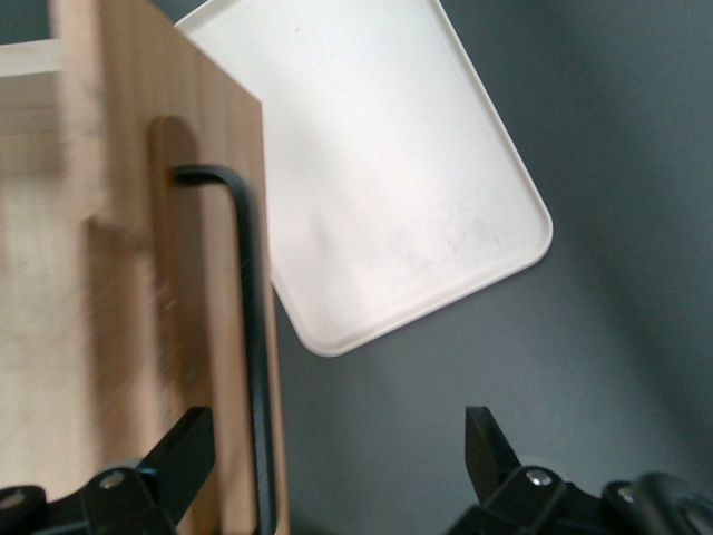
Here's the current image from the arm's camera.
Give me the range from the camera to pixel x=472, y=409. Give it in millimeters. about 134 millimeters
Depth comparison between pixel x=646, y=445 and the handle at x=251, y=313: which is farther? pixel x=646, y=445
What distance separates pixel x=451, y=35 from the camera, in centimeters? about 41.5 centimeters
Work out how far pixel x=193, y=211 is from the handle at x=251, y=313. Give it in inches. about 1.9 inches
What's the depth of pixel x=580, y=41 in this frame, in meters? about 0.396 meters
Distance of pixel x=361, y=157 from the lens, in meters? about 0.437 meters
